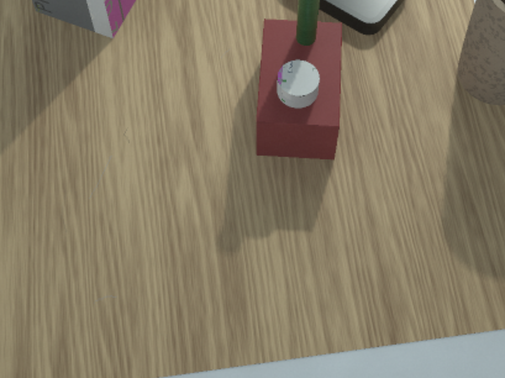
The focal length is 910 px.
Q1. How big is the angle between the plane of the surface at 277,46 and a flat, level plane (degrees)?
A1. Approximately 0°.

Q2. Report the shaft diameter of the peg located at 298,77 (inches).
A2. Approximately 0.8 in.

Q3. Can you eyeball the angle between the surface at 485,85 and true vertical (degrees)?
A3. Approximately 3°.

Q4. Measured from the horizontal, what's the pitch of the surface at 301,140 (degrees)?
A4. Approximately 90°.

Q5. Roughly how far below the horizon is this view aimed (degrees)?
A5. Approximately 65°.

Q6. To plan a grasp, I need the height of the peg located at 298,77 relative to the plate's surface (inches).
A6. Approximately 0.5 in.

